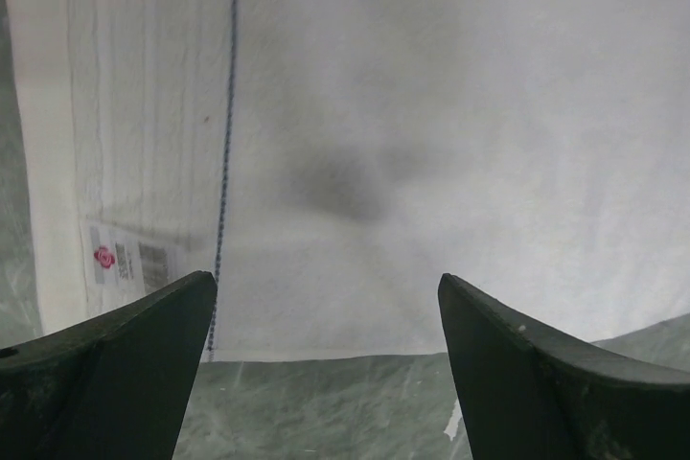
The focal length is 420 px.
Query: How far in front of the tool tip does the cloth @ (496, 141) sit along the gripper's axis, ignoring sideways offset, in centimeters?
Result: 9.4 cm
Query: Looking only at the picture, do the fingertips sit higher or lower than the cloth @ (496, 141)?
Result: Lower
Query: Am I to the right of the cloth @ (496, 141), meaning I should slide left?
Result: No
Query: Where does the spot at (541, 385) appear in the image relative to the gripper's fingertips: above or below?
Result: Below
